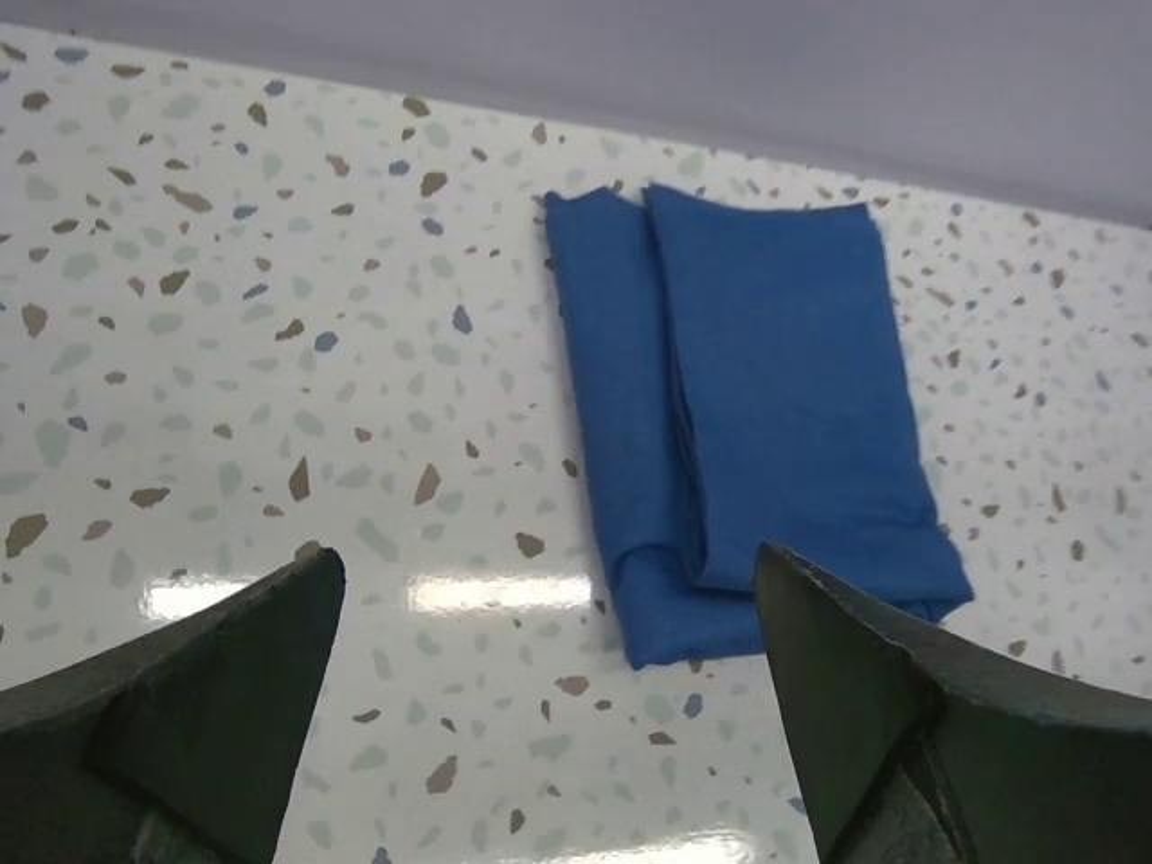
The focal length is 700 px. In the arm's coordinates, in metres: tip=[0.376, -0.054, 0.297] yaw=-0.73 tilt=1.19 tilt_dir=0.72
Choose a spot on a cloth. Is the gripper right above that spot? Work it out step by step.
Cloth: pixel (738, 364)
Going straight down, the gripper lands at: (428, 631)
Offset right in the picture ≈ 0.194 m
Offset up in the picture ≈ 0.179 m
Picture right, in the arm's axes = (cos(yaw), sin(yaw)) = (cos(-0.73), sin(-0.73)) = (0.745, -0.667)
Picture up, in the arm's axes = (-sin(yaw), cos(yaw)) = (0.667, 0.745)
Move = offset right × picture right + offset up × picture up = 0.194 × (0.745, -0.667) + 0.179 × (0.667, 0.745) = (0.264, 0.004) m
New position = tip + move = (0.376, -0.054) + (0.264, 0.004) = (0.640, -0.050) m
Distance to move = √(0.264² + 0.004²) = 0.264 m
Lined up (within 0.02 m)? 0.264 ≥ 0.02, so no
